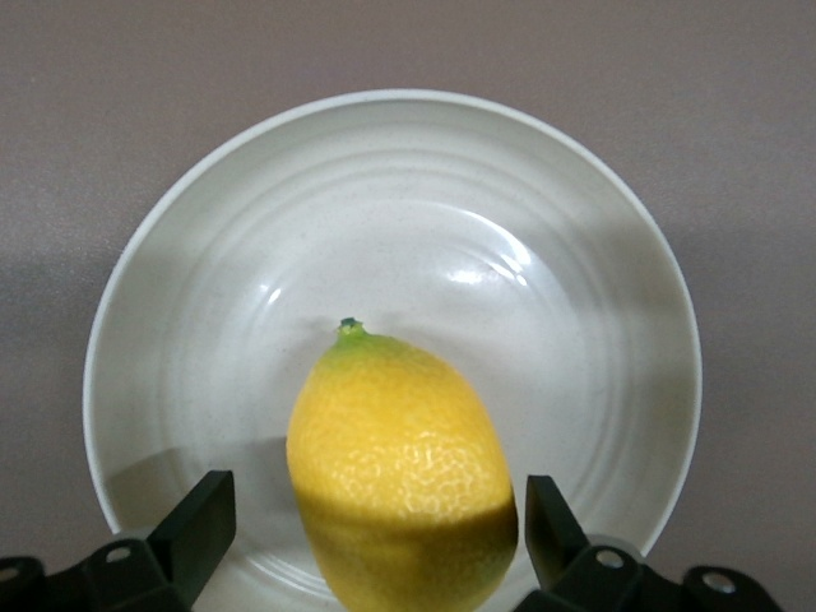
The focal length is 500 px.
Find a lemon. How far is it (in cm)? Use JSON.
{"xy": [400, 474], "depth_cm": 11.8}
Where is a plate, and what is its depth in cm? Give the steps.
Location: (437, 217)
Opposite edges: (85, 399), (687, 288)
Size in the image = sqrt((687 - 85)^2 + (399 - 288)^2) = 612 px
Actual size: about 18.6 cm
Depth = focal length * actual size / size in the image = 500 * 18.6 / 612 = 15.2 cm
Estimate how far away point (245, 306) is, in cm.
15.5
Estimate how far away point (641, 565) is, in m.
0.103
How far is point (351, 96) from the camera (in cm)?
13.8
